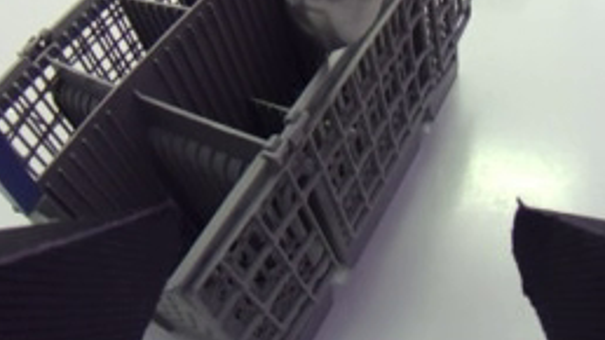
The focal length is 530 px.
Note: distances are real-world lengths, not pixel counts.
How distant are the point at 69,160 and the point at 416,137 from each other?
0.546ft

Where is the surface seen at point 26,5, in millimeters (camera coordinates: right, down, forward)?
(-308, -168, 511)

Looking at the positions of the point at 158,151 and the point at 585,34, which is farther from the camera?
the point at 585,34

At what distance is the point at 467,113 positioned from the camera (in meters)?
0.292

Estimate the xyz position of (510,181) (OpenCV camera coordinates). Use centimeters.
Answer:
(10.7, 0.8, 26.1)

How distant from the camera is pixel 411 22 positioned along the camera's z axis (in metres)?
0.211

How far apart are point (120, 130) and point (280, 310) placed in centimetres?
9.0

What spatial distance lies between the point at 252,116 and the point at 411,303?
4.52 inches

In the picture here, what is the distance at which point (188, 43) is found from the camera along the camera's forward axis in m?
0.212

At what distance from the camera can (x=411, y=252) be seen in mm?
253

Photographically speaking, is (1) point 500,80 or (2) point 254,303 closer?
(2) point 254,303

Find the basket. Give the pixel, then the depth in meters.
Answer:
(317, 170), 0.182 meters

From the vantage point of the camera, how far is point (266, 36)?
0.807 feet

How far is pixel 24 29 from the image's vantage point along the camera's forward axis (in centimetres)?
48.0

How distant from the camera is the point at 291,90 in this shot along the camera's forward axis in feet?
0.891

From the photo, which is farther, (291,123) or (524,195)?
(524,195)

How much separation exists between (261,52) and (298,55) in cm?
2.8

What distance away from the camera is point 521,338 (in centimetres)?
21.5
